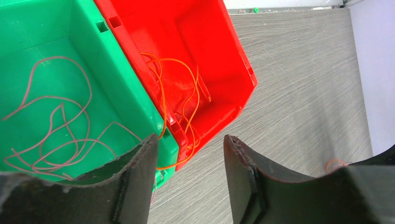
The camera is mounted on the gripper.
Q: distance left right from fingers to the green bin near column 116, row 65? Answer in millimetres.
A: left: 54 mm
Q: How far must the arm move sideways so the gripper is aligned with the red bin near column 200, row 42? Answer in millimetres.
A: right: 8 mm
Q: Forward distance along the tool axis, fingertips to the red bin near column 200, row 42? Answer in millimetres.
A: 139 mm
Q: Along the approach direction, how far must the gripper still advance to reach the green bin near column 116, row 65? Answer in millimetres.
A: 34 mm
